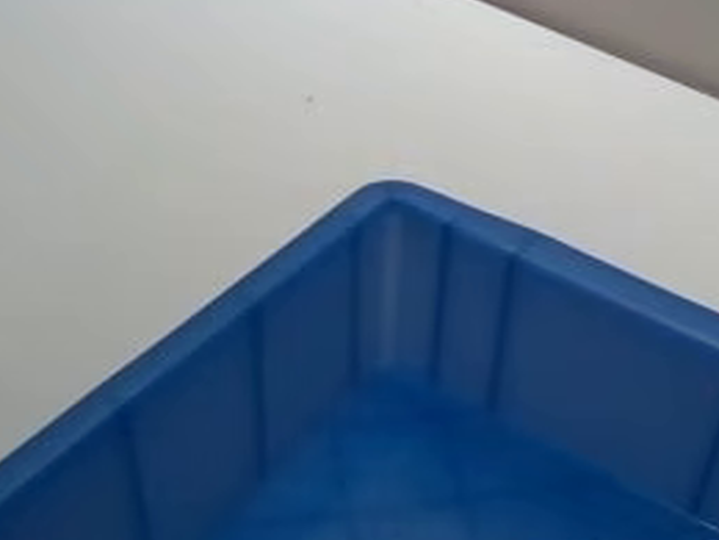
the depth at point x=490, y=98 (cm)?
51.9 centimeters.
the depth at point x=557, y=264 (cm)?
31.3 centimeters.
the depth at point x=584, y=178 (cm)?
47.3 centimeters.
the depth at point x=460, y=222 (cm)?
32.6 centimeters.
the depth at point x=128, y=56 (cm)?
53.8 centimeters.
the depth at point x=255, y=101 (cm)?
51.4 centimeters.
